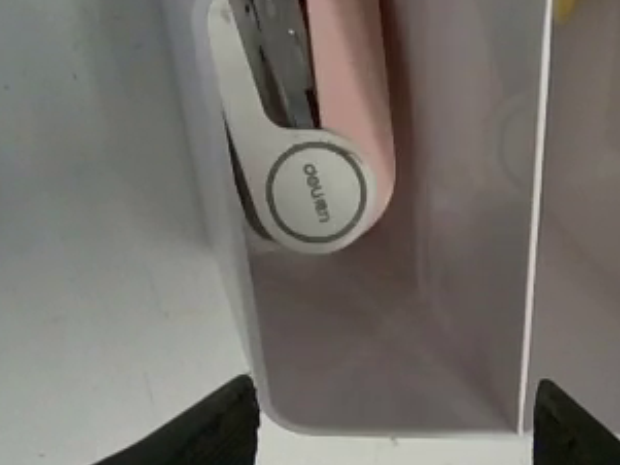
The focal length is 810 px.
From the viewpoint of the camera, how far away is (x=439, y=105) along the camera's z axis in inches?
6.36

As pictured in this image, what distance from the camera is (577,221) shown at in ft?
0.699

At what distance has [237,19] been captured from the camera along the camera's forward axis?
16.8 centimetres

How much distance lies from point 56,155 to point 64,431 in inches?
3.35

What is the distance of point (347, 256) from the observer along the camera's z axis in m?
0.217

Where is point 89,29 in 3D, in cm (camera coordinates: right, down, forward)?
(-4.7, -4.4, 19.0)

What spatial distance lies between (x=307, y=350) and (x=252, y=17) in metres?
0.073

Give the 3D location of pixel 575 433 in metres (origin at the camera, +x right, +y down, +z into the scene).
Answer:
(0.037, 0.028, 0.107)

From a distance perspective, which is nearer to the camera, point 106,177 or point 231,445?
point 231,445

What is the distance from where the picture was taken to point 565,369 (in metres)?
0.173

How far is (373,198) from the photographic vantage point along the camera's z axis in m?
0.187

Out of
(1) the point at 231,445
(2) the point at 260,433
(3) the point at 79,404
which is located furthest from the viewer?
(2) the point at 260,433

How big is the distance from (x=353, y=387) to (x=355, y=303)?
0.097 feet

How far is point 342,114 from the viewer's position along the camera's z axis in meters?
0.182

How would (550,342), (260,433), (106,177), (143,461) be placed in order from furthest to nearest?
1. (260,433)
2. (106,177)
3. (550,342)
4. (143,461)

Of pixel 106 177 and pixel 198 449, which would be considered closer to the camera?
pixel 198 449

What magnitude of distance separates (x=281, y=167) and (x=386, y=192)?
25 mm

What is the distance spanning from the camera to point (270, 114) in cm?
18.1

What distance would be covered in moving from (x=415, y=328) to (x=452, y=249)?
2.5 cm

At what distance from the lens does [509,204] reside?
14.1cm

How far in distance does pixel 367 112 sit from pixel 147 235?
0.071 m

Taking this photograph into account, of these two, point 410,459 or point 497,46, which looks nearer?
point 497,46

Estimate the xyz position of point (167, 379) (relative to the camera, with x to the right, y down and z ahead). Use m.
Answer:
(-0.041, 0.043, 0.241)
